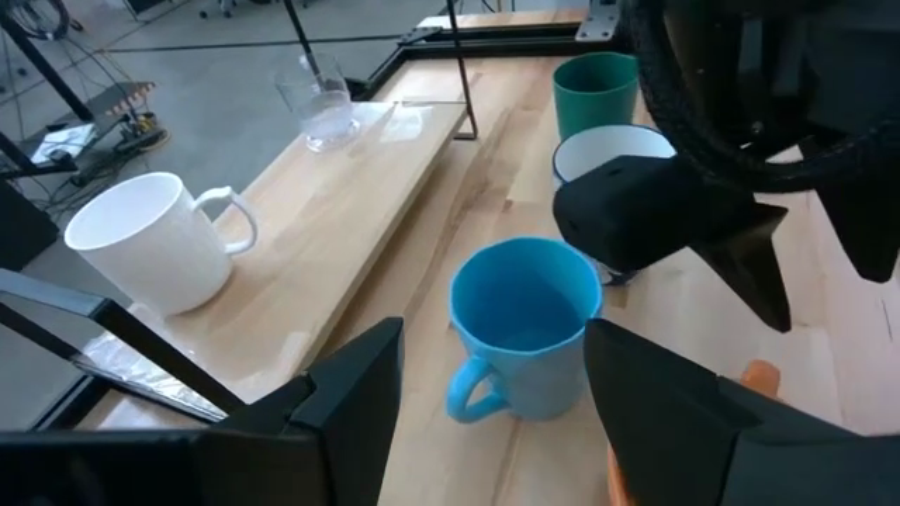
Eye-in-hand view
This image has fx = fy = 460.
<question>After a vertical cut through the gripper's center, which piece, left or right, should I keep to get rid of the white cup @ x=598, y=145?
a: right b: left</question>
<answer>b</answer>
<question>To keep a tool well away from the light blue cup @ x=526, y=293, on which side of the white mug @ x=142, y=234 should it wait, left or right in the image?
a: left b: right</question>
<answer>a</answer>
<question>After turning the image a quarter turn clockwise, would the white mug @ x=142, y=234 sit below or above the white cup @ x=598, y=145?
a: below b: above</question>
<answer>b</answer>
